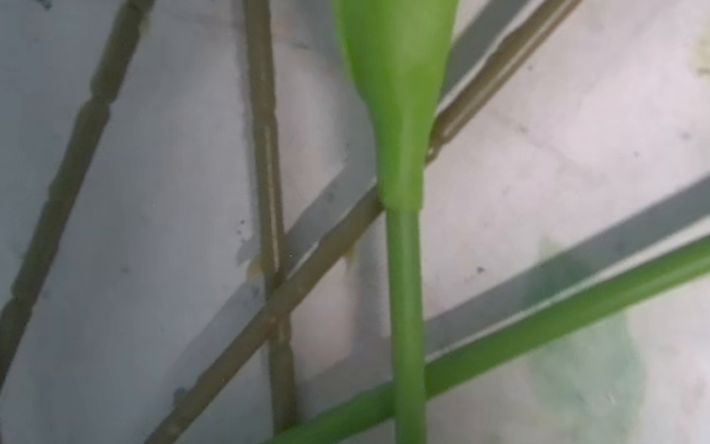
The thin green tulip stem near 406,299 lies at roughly 3.1 inches from the camera.
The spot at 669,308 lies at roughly 3.3 inches from the camera.
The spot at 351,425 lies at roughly 3.7 inches from the camera.
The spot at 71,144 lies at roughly 4.0 inches from the camera.
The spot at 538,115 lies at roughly 3.3 inches from the camera.
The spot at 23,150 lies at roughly 4.0 inches from the camera.
